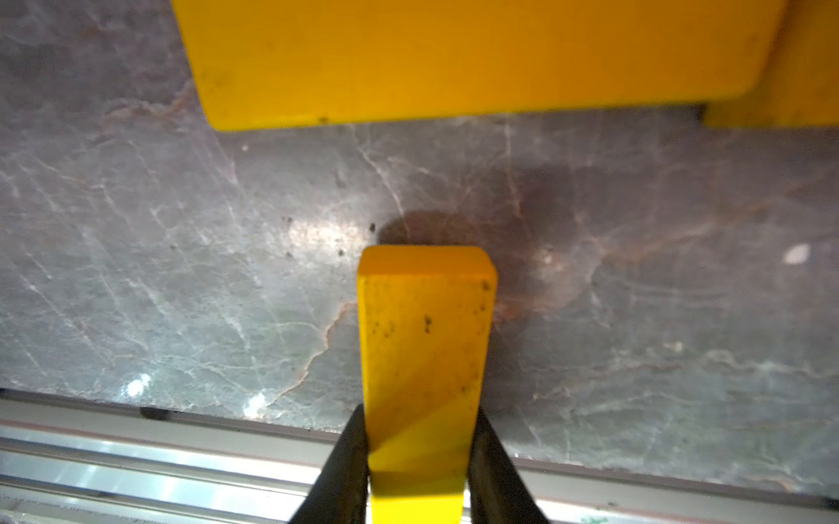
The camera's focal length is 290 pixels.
Viewed through the wrist-mounted camera, the yellow plank at (425, 354) is displaced vertically from the gripper's boresight by 1.4 inches up.
